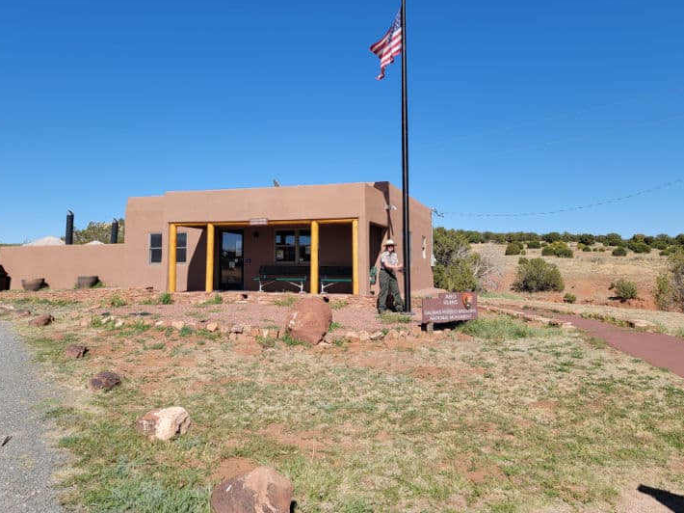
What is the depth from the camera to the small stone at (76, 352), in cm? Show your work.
Edge pixels: (64, 351), (88, 351)
Real size parallel to the image plane ≈ 37.0 cm
Apparent size = 88 - 64 = 24 px
Focal length ≈ 500 px
Depth = focal length × real size / apparent size = 500 × 37.0 / 24 = 770.8 cm
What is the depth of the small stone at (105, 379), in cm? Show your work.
Edge pixels: (89, 381), (121, 381)
Real size parallel to the image plane ≈ 39.3 cm
Apparent size = 121 - 89 = 32 px
Depth = focal length × real size / apparent size = 500 × 39.3 / 32 = 614.1 cm
